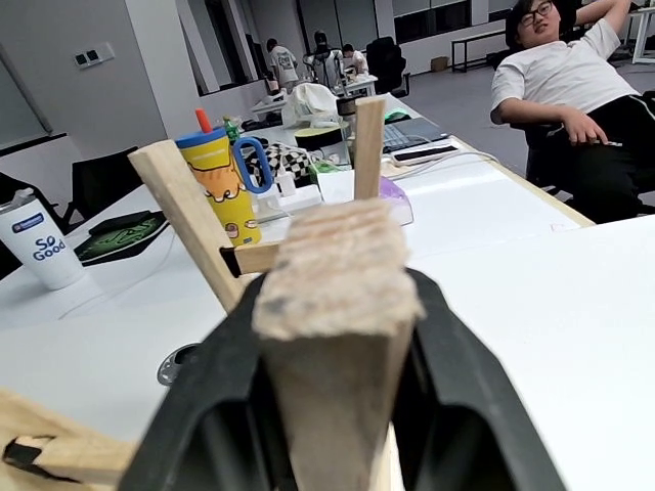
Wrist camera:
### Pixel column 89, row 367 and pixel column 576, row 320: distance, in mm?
About 542 millimetres, straight-line.

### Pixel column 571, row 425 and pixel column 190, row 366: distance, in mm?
About 272 millimetres, straight-line.

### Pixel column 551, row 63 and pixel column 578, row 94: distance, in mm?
About 190 millimetres, straight-line.

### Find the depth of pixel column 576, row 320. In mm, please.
293 millimetres, roughly.

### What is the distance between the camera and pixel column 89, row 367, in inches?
The camera is 15.1 inches from pixel column 89, row 367.

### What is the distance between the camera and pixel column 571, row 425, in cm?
The depth is 22.1 centimetres.

